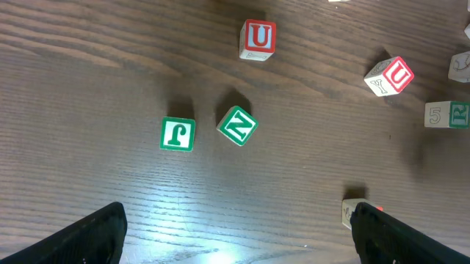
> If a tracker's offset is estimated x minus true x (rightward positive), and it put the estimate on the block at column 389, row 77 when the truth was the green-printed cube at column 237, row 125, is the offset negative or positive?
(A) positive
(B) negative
A
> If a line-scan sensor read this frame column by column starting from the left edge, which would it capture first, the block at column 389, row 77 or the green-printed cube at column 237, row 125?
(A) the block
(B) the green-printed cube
B
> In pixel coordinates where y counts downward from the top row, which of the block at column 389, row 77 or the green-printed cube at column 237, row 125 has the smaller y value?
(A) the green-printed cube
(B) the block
B
